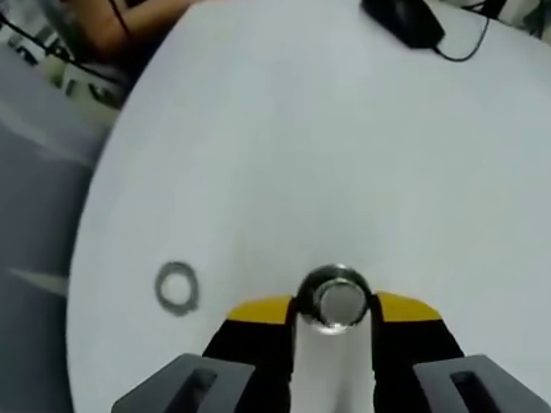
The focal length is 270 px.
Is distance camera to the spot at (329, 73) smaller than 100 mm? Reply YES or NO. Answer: NO
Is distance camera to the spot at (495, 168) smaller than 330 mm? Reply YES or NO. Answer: YES
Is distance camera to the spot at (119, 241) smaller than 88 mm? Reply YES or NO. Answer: NO
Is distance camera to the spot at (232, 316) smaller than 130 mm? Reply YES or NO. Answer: YES
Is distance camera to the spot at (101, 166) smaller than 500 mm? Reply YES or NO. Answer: YES
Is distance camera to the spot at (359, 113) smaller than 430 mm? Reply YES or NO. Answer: YES
